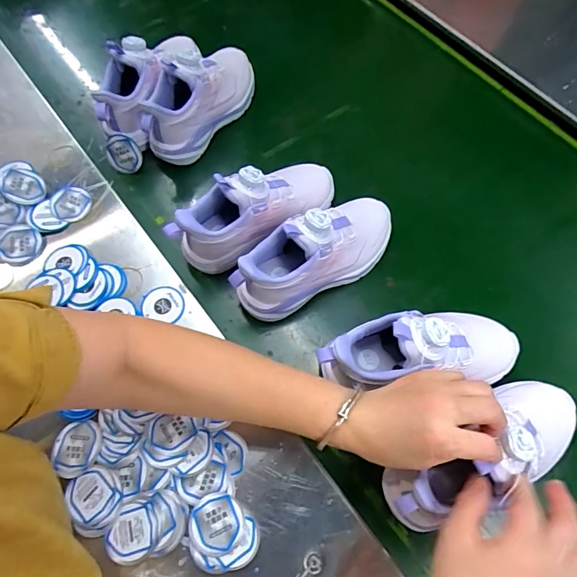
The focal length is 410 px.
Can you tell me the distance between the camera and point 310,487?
0.392 m

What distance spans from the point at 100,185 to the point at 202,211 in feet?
0.485

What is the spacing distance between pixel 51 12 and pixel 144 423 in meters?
0.660

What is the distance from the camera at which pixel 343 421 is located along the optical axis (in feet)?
1.082

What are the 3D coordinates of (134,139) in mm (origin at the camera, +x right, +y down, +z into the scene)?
(-200, -194, 528)

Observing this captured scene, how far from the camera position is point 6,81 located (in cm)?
55.9

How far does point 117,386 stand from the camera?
0.331 metres

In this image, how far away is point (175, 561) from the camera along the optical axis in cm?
36.2

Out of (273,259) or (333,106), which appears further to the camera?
(333,106)

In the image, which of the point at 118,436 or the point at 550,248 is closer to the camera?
the point at 118,436

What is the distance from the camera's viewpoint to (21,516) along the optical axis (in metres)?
0.261

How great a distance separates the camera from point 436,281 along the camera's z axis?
1.641 feet

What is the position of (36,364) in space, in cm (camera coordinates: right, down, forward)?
(-16.4, 4.9, 26.4)

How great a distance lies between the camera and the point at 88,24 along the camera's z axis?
2.093 ft

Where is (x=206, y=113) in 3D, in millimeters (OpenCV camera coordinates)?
(-105, -225, 525)

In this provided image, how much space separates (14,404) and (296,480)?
0.254 metres

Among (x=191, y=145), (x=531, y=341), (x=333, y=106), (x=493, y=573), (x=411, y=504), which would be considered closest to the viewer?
(x=493, y=573)

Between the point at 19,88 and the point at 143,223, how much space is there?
259 mm

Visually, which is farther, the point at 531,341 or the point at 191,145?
the point at 191,145

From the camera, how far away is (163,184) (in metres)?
0.538

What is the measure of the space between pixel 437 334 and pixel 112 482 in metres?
0.329

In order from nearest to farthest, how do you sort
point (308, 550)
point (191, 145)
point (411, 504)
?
point (411, 504), point (308, 550), point (191, 145)

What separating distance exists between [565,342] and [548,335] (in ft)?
0.067
